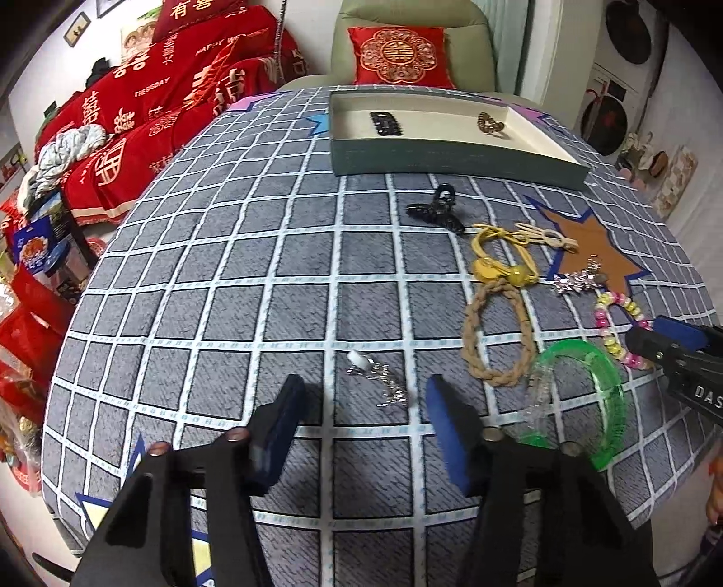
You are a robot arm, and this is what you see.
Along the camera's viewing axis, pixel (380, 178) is 21.9 centimetres out.
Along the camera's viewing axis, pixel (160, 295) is 15.3 centimetres out.
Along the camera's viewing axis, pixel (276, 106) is 37.5 centimetres out.
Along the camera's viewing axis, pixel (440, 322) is 14.4 centimetres out.
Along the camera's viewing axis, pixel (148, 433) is 10.5 centimetres out.
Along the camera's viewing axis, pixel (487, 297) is 15.2 centimetres out.
